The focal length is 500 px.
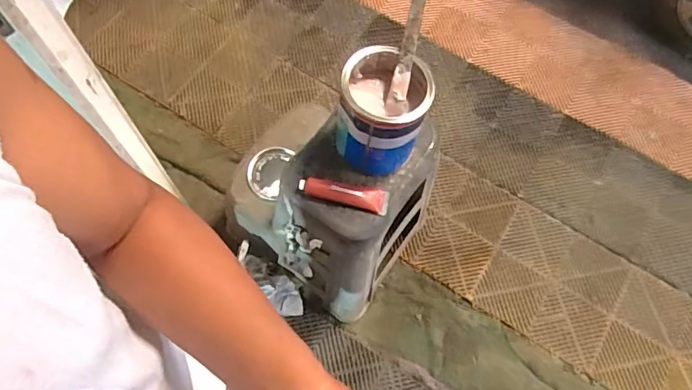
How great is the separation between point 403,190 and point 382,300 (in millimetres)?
581

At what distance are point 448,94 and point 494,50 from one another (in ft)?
0.946

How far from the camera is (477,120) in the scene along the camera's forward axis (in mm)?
1779

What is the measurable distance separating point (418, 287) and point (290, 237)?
1.855ft

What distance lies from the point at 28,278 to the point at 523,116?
1.769 meters

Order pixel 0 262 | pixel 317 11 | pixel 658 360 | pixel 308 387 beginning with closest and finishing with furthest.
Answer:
pixel 0 262
pixel 308 387
pixel 658 360
pixel 317 11

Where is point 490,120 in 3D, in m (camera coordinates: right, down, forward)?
(0.518, -0.267, 1.786)

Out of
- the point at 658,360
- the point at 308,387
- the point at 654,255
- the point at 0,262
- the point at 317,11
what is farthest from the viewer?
the point at 317,11

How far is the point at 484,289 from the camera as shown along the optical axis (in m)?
1.534

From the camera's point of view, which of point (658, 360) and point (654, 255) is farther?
point (654, 255)

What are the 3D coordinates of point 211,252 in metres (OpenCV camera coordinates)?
(-0.105, 0.045, 0.391)

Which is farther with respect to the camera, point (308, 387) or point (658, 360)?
point (658, 360)

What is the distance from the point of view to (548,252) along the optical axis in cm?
157.9

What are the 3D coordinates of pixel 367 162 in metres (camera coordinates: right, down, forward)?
(0.044, -0.067, 1.017)

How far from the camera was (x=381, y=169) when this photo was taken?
101.8 cm

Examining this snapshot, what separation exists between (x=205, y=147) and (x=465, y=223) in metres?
0.886

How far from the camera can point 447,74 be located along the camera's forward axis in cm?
180.7

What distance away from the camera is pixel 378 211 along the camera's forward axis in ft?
3.202

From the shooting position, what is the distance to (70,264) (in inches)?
11.53

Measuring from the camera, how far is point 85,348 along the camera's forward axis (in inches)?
11.09

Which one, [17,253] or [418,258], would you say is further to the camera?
[418,258]

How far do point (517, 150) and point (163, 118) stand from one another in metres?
1.212

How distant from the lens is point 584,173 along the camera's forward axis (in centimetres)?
170.4
